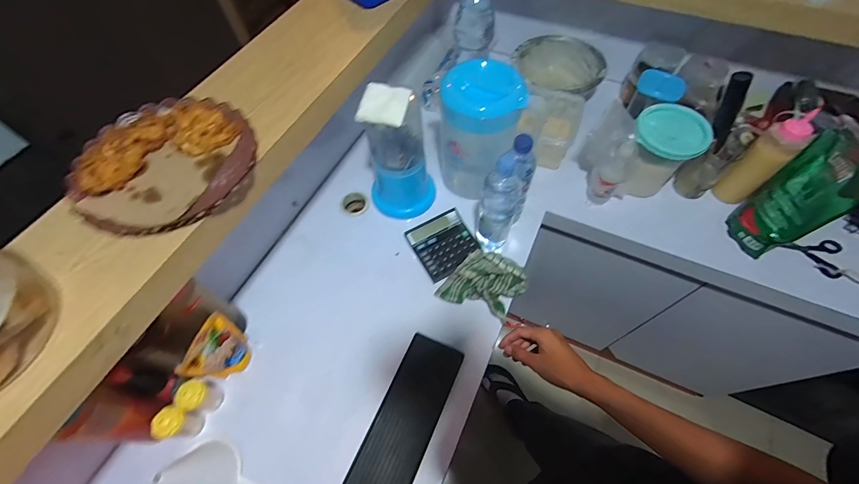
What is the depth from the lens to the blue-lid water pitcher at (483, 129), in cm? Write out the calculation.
Opposite edges: (503, 61), (453, 192)
Physical span parallel to the image plane ≈ 28.6 cm
Span in the image = √((503 − 453)² + (192 − 61)²) = 140 px
Focal length ≈ 360 px
Depth = focal length × physical span ÷ span in the image = 360 × 28.6 ÷ 140 = 73.5 cm
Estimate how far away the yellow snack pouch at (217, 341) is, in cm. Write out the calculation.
Opposite edges: (222, 314), (182, 377)
Physical span parallel to the image plane ≈ 12.7 cm
Span in the image = √((222 − 182)² + (377 − 314)²) = 75 px
Depth = focal length × physical span ÷ span in the image = 360 × 12.7 ÷ 75 = 61.0 cm
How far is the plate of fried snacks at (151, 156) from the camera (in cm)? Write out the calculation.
Opposite edges: (71, 207), (252, 127)
Physical span parallel to the image plane ≈ 27.4 cm
Span in the image = √((252 − 71)² + (207 − 127)²) = 198 px
Depth = focal length × physical span ÷ span in the image = 360 × 27.4 ÷ 198 = 49.8 cm
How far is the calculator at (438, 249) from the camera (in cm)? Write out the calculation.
Opposite edges: (421, 223), (452, 273)
Physical span parallel to the image plane ≈ 12.2 cm
Span in the image = √((452 − 421)² + (273 − 223)²) = 59 px
Depth = focal length × physical span ÷ span in the image = 360 × 12.2 ÷ 59 = 74.4 cm
